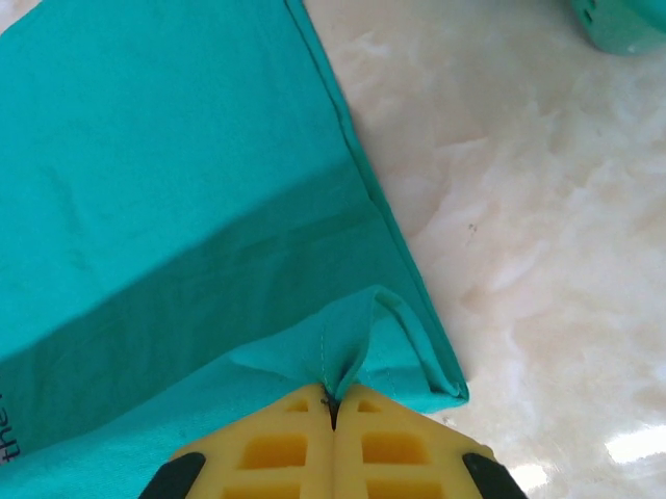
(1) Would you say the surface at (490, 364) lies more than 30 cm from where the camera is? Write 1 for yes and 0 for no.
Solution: 0
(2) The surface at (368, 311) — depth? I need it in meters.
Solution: 0.121
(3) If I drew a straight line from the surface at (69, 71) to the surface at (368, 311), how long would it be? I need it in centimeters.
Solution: 24.8
